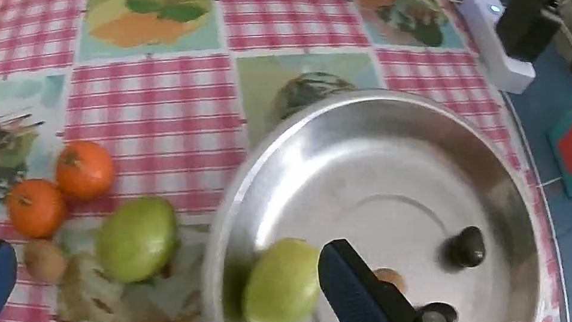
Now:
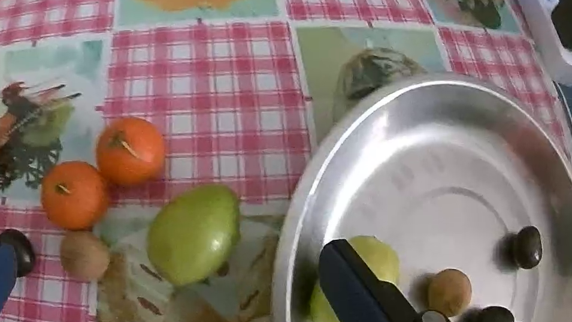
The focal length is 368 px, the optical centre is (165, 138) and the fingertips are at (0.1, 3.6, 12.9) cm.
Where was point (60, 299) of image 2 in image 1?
[25, 300]
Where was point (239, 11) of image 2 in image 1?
[185, 45]
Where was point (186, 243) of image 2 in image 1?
[127, 248]
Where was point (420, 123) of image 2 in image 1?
[351, 137]
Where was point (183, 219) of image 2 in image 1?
[124, 227]
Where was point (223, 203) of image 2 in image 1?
[160, 213]
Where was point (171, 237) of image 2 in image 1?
[114, 240]
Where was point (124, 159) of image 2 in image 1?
[79, 177]
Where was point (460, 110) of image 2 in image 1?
[391, 123]
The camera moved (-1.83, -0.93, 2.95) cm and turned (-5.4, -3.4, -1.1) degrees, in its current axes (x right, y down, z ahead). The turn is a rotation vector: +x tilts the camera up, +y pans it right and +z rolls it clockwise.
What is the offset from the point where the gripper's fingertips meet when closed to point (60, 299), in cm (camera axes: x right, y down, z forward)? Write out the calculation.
Match in image 1: (25, 300)
Lens distortion: too large to triangulate
Estimated depth ≈ 18.3 cm
Right of the camera ≈ -5.7 cm
Down from the camera ≈ 8.8 cm
From the fingertips = (right, down, depth) − fingertips = (-5.7, 8.8, 18.3) − (0.1, 3.6, 12.9) = (-5.8, 5.2, 5.4) cm
Between the fingers? no
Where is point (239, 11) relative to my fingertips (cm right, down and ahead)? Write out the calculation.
Match in image 1: (185, 45)
Lens distortion: too large to triangulate
Estimated depth ≈ 24.4 cm
Right of the camera ≈ 5.2 cm
Down from the camera ≈ -9.0 cm
From the fingertips = (right, down, depth) − fingertips = (5.2, -9.0, 24.4) − (0.1, 3.6, 12.9) = (5.1, -12.6, 11.5) cm
Between the fingers? no
